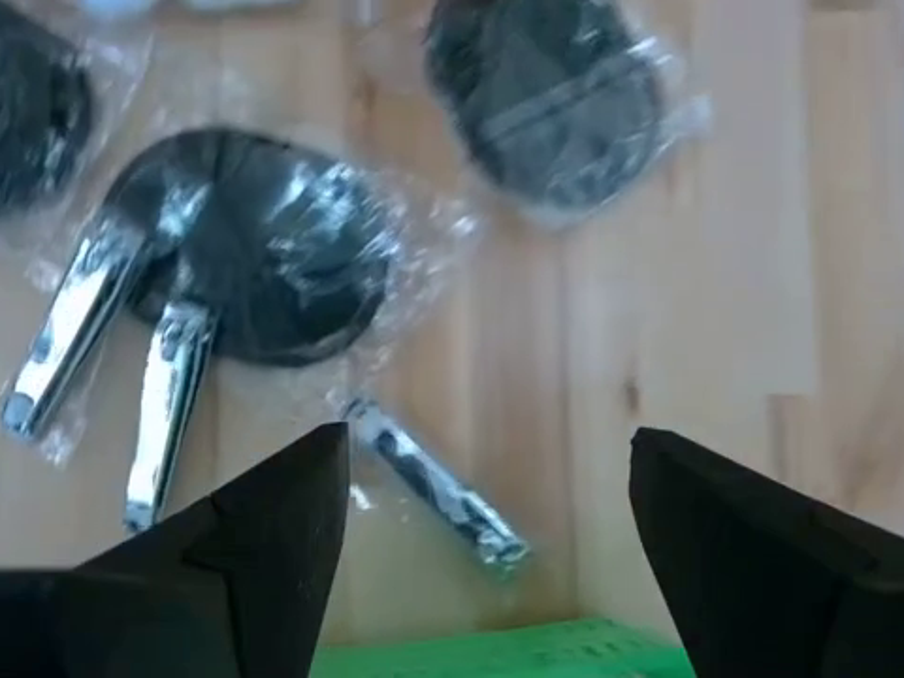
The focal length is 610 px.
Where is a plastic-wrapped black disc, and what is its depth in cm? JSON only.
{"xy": [547, 83], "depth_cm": 21.4}
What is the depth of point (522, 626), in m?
0.213
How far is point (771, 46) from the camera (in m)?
0.233
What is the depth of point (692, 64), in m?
0.230
